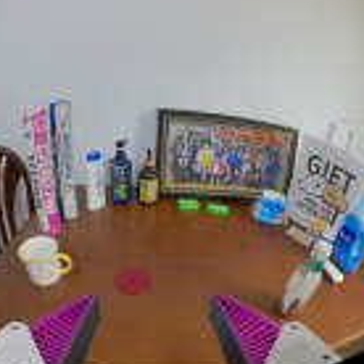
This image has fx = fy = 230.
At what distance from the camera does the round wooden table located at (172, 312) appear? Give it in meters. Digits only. 0.434
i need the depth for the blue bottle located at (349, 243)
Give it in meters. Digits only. 0.591
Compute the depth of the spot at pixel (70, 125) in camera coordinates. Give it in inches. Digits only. 23.7
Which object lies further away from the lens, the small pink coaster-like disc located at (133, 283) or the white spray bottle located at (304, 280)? small pink coaster-like disc
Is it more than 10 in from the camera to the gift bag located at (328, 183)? yes
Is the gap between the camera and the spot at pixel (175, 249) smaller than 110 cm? yes
